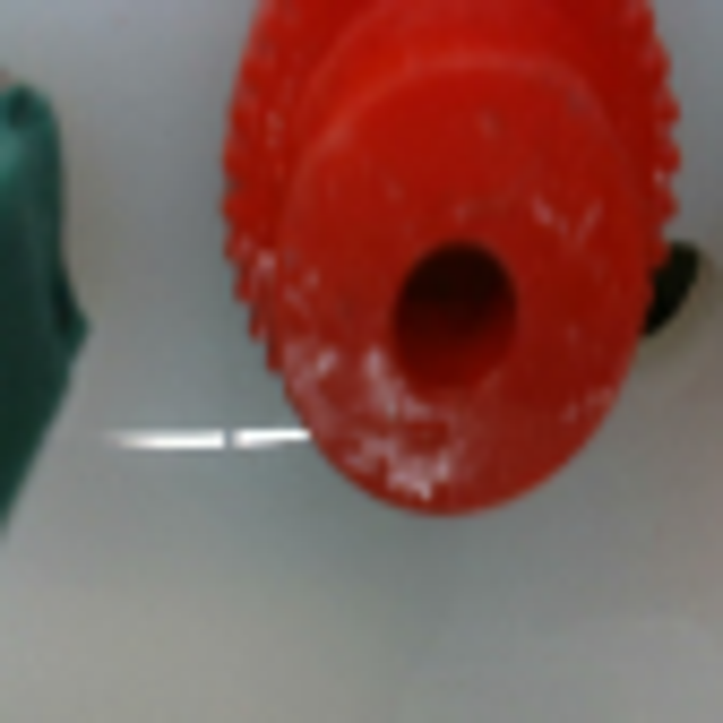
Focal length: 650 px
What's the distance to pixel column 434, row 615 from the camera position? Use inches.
approximately 14.5in
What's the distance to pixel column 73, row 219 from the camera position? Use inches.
approximately 12.7in
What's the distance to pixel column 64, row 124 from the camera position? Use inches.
approximately 11.9in
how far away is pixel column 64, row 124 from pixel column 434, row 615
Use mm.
approximately 338mm
